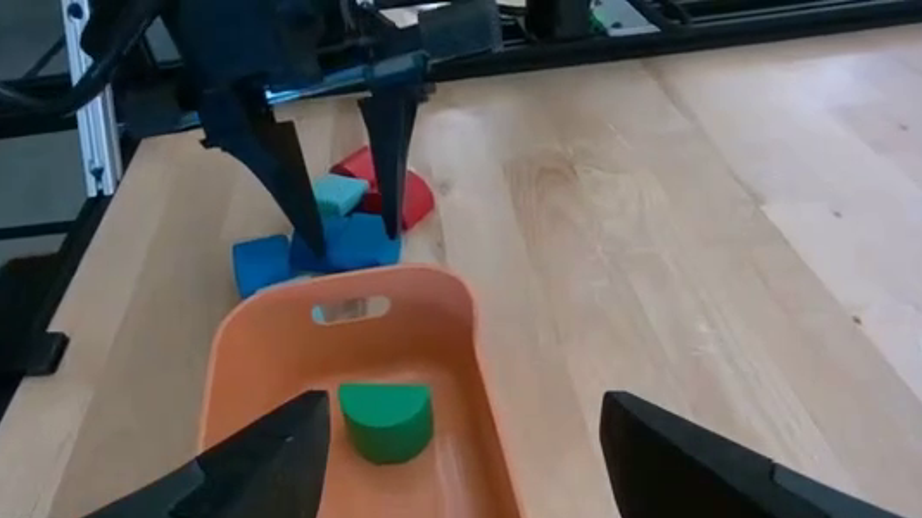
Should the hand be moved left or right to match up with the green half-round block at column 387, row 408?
Left, judging by the image.
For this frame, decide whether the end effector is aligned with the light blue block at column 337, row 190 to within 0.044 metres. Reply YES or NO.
NO
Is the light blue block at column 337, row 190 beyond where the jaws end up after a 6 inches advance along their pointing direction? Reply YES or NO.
YES
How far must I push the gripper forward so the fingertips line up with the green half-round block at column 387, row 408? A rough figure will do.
Roughly 10 centimetres.
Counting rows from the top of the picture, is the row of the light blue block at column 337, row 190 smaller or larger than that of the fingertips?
The row number is smaller for the light blue block at column 337, row 190.
